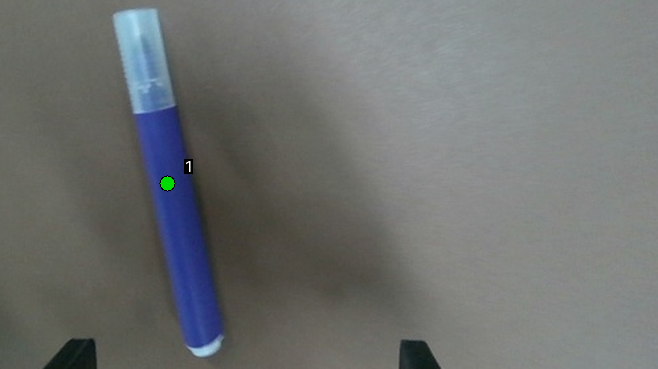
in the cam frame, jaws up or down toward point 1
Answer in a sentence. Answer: In the camera picture, the jaws need to travel toward point 1 by going up.
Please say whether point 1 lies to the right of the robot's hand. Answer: Nope.
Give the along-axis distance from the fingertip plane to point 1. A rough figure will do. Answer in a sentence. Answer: Depth-wise, along the approach, point 1 lies in front of the fingers by 3 centimeters.
